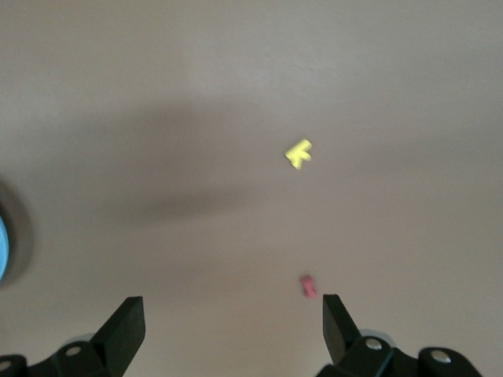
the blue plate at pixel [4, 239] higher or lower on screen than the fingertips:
higher
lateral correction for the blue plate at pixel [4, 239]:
left
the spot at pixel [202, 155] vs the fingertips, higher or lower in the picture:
higher
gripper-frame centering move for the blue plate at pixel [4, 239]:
29.5 cm to the left; 2.7 cm down
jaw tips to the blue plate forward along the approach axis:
21.0 cm
